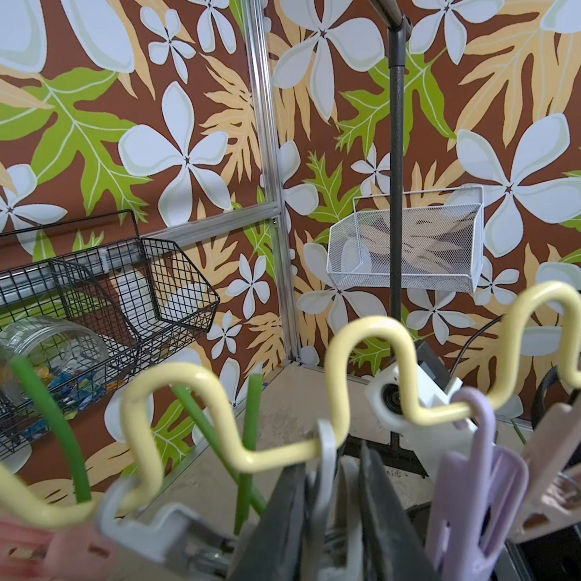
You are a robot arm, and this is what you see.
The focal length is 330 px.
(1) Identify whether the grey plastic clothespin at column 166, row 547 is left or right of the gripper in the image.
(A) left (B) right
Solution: A
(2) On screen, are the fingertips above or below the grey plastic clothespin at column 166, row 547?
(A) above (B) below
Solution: A
